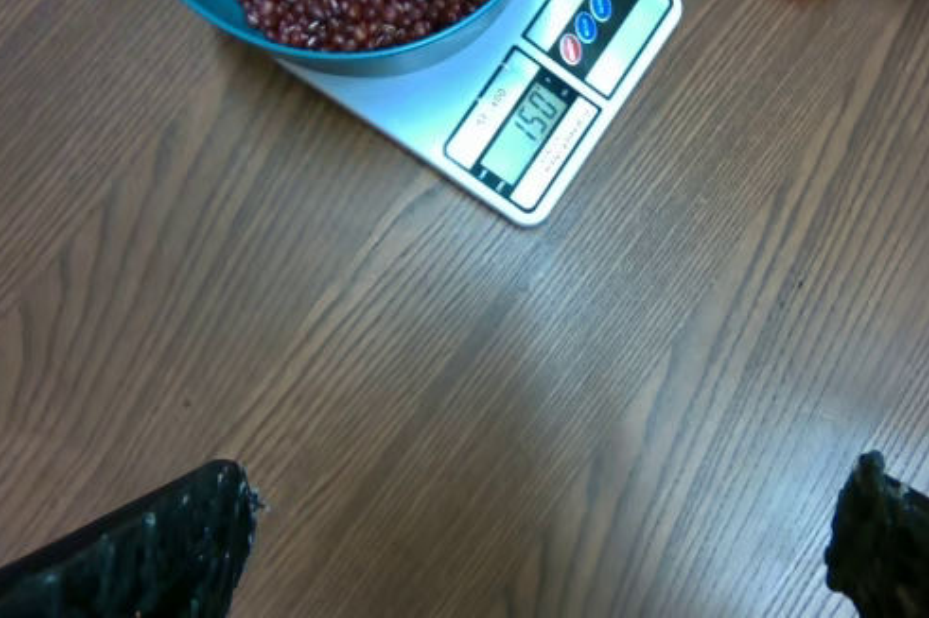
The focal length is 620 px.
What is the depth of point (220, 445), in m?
0.308
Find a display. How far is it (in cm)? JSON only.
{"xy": [532, 123], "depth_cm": 31.4}
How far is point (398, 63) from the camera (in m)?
0.255
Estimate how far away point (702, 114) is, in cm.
34.1
